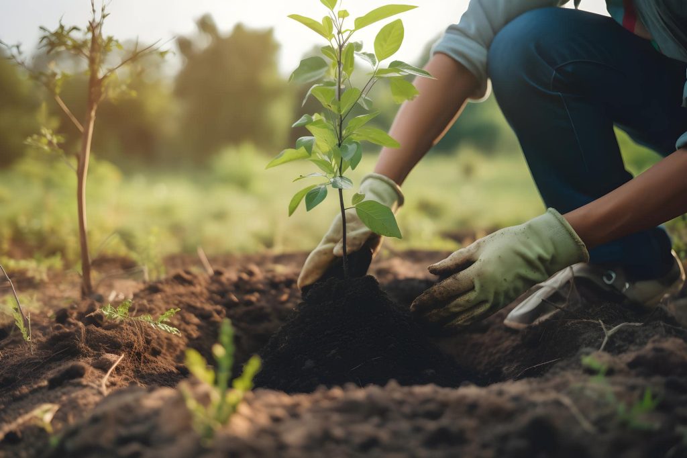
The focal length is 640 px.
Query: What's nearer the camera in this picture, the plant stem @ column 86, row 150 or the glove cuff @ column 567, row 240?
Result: the glove cuff
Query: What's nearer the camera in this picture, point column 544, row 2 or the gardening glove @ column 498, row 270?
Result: the gardening glove @ column 498, row 270
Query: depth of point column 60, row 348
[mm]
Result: 817 mm
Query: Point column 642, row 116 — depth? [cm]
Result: 99.4 cm
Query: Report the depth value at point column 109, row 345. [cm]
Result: 82.4 cm
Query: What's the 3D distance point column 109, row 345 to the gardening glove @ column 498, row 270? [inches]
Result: 20.3 in
